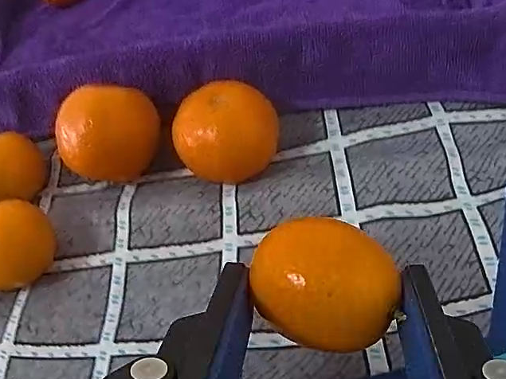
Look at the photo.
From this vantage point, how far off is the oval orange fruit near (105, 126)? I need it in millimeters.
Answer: About 170 millimeters
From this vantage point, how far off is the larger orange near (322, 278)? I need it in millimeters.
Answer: About 102 millimeters
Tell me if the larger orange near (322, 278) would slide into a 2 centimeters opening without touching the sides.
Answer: No
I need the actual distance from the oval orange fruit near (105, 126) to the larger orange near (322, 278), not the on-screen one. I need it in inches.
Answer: About 4.4 inches
